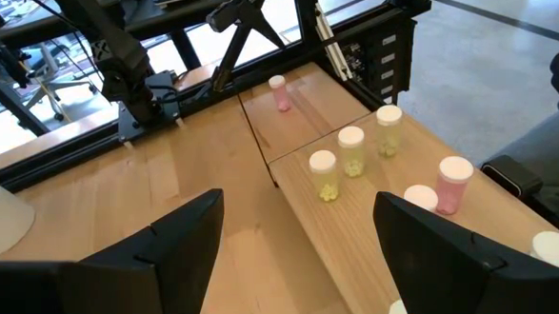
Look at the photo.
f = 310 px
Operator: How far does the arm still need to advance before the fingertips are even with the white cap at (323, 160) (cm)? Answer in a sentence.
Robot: The approach depth from the fingertips to the white cap at (323, 160) is about 19.7cm.
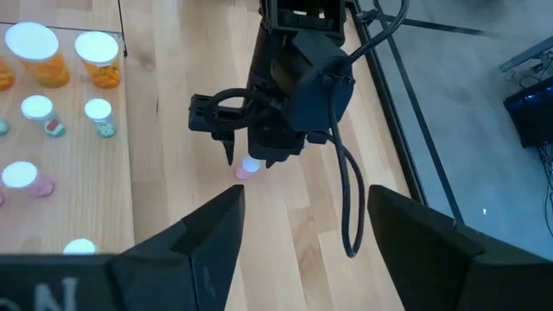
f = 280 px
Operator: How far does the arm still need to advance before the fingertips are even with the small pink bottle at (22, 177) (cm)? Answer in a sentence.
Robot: The approach depth from the fingertips to the small pink bottle at (22, 177) is about 15.0cm.
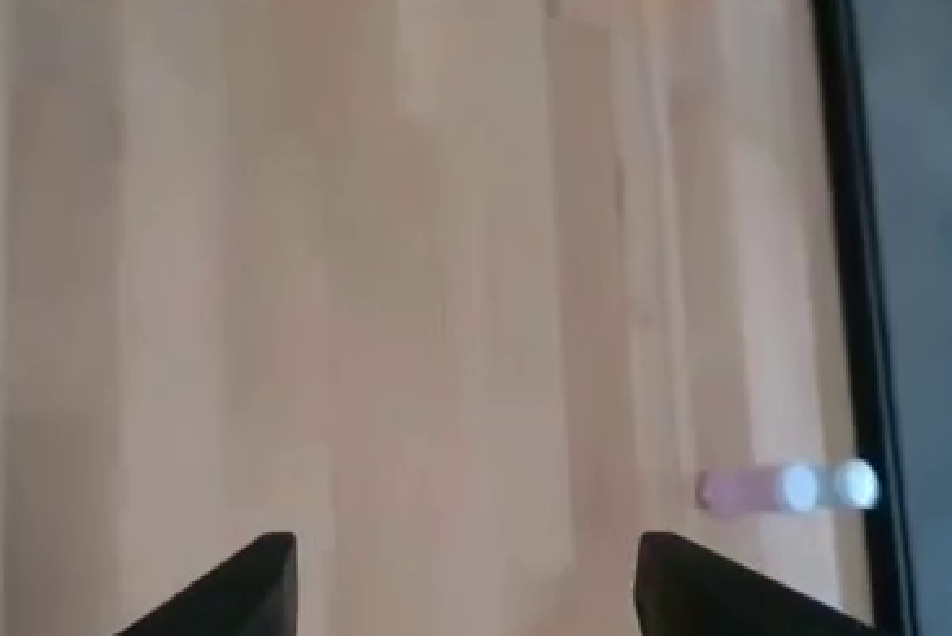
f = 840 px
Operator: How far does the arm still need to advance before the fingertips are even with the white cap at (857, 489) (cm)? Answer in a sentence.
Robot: The approach depth from the fingertips to the white cap at (857, 489) is about 32.5cm.
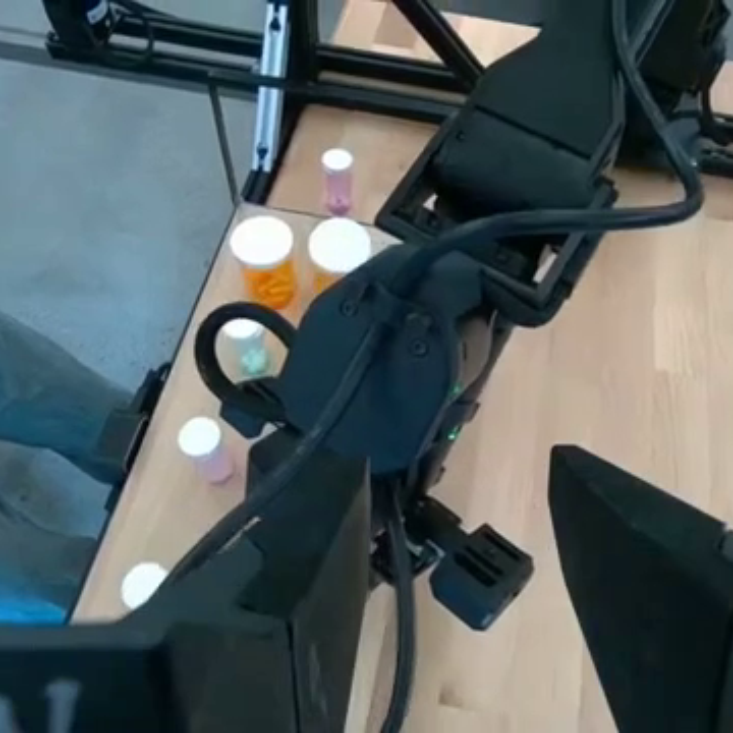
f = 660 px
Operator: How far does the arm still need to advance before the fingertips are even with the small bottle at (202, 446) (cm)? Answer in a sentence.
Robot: The approach depth from the fingertips to the small bottle at (202, 446) is about 27.2cm.
